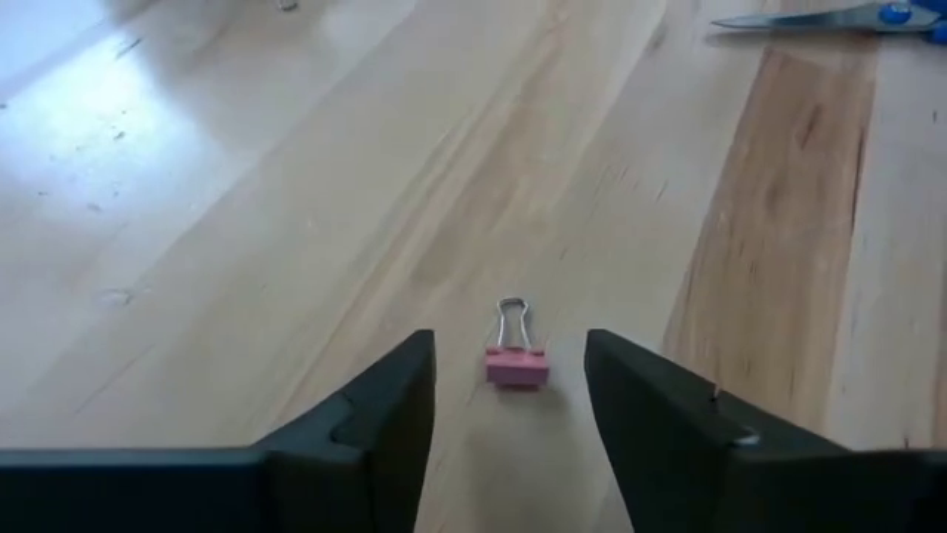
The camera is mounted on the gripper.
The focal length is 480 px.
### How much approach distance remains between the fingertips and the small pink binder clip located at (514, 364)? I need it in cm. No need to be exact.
1 centimeter

